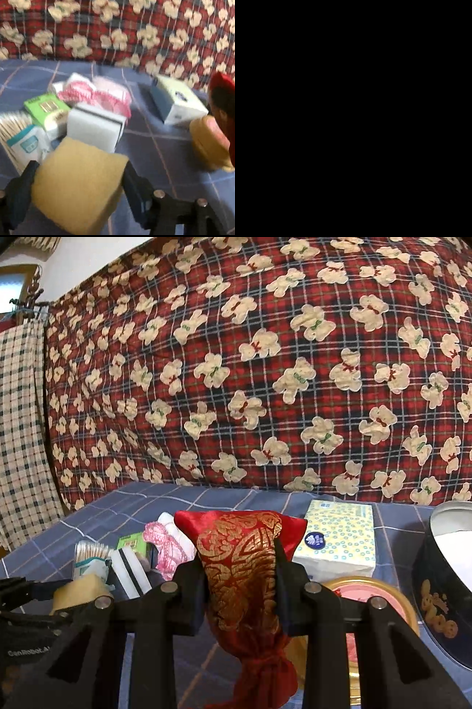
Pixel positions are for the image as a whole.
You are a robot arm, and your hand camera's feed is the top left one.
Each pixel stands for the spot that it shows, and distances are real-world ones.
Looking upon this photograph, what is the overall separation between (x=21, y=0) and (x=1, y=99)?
271 millimetres

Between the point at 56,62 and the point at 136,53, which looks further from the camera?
the point at 136,53

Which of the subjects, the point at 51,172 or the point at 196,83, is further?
the point at 196,83

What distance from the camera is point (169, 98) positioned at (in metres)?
0.28

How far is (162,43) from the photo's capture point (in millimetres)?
433

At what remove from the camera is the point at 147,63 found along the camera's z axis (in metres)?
0.48

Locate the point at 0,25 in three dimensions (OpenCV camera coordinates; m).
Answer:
(-0.295, -0.262, 0.281)

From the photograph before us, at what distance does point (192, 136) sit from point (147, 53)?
31.0cm

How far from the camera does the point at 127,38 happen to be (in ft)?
1.32

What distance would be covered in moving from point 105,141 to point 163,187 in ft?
0.32

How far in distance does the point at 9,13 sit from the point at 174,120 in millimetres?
461

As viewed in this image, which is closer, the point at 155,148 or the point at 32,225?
the point at 32,225

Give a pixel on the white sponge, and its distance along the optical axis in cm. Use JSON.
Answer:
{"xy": [95, 127], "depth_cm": 15.2}

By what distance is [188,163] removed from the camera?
22.8 cm

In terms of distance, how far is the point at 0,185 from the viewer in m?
0.11

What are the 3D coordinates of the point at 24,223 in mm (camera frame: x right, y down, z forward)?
(-75, 95, 96)

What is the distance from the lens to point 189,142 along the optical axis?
0.27m

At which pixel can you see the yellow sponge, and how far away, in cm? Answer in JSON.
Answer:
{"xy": [79, 186], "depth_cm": 9.2}

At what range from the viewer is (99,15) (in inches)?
13.36
